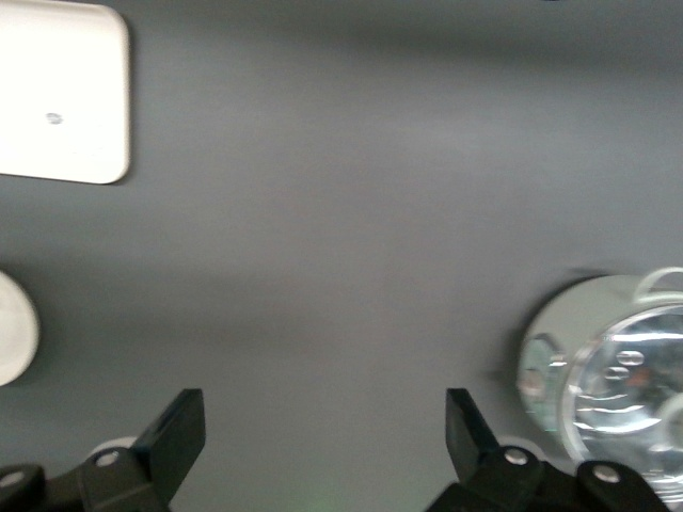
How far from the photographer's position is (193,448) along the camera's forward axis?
143 mm

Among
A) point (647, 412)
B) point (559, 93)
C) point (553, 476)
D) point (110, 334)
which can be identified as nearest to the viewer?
point (553, 476)

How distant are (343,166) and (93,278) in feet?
1.285

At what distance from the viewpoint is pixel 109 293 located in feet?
1.943

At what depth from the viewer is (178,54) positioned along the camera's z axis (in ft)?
1.726

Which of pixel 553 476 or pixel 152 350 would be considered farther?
pixel 152 350

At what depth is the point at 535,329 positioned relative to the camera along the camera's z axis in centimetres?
54.9

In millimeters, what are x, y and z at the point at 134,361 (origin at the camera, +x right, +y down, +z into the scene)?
(-312, 154, 611)

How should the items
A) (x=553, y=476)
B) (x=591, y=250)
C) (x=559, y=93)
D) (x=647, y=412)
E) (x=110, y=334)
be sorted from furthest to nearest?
(x=110, y=334) → (x=591, y=250) → (x=559, y=93) → (x=647, y=412) → (x=553, y=476)

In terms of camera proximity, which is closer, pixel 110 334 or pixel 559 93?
pixel 559 93

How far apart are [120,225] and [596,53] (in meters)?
0.663

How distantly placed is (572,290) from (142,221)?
1.942 feet

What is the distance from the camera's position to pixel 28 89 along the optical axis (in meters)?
0.539

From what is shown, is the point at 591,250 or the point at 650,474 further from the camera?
the point at 591,250

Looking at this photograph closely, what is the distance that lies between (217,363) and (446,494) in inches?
22.52

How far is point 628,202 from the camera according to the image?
54.2cm

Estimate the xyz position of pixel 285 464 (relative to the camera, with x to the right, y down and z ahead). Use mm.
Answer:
(-91, 321, 637)

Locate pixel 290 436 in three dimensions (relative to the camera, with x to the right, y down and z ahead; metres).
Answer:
(-0.081, 0.273, 0.627)

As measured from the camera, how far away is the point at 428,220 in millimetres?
556

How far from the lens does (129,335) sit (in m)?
0.604

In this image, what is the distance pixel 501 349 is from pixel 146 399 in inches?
20.95

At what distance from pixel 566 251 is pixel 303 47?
0.438 meters

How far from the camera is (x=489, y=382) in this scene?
60.0 cm
